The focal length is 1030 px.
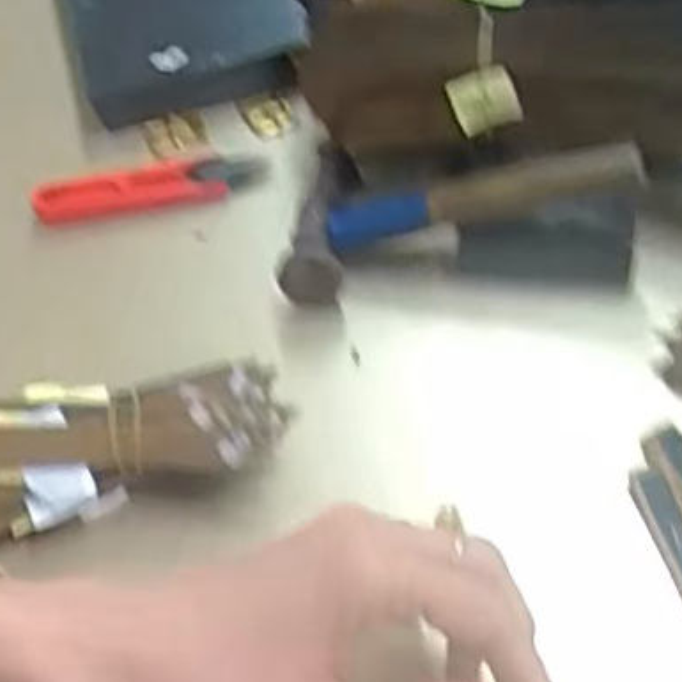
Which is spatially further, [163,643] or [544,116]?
[544,116]

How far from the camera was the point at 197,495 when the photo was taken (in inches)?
16.03

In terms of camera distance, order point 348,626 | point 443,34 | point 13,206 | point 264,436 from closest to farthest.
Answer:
point 348,626 < point 264,436 < point 443,34 < point 13,206

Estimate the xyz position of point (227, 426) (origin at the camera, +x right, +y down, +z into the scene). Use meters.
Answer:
(-0.042, 0.032, 0.387)

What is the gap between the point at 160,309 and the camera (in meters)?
0.521

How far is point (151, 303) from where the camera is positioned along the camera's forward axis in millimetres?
520

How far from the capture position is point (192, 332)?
1.707 feet

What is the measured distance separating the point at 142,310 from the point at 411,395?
0.515 feet

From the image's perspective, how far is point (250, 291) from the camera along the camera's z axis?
1.663ft

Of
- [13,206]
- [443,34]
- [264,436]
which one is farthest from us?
[13,206]

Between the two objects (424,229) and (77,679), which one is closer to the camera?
(77,679)

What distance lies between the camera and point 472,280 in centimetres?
46.1

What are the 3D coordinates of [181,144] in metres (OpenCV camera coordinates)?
(-0.085, -0.105, 0.555)

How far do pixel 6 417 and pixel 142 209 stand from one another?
16.3 centimetres

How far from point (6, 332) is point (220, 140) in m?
0.149

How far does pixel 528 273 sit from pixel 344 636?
0.716 feet

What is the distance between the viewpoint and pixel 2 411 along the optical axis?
15.61 inches

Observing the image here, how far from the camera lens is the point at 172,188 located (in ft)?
1.730

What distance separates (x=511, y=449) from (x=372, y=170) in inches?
6.46

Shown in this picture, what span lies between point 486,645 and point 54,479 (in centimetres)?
18.4

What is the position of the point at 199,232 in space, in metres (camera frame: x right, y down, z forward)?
(-0.069, -0.053, 0.504)

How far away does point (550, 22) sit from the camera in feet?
1.563

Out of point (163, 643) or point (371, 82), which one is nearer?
point (163, 643)
